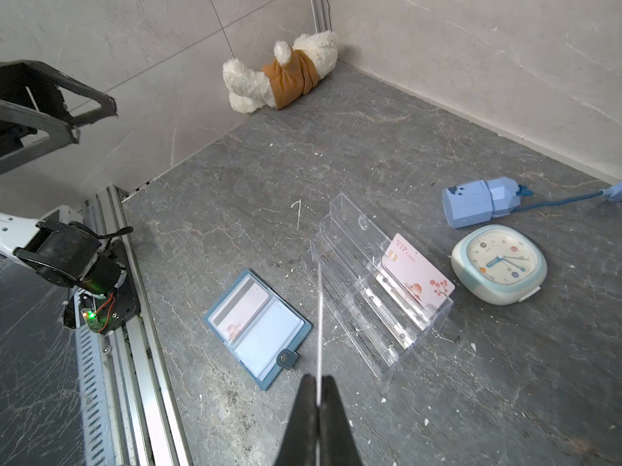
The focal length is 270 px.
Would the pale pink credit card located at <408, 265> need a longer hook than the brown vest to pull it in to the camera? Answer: No.
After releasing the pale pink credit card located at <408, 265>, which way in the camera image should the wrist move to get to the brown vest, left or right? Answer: Left.
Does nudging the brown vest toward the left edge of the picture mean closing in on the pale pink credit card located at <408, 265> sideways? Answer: No.
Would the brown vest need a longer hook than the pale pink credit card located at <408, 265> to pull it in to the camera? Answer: Yes.
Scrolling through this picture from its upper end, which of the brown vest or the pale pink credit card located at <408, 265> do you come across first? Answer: The brown vest.
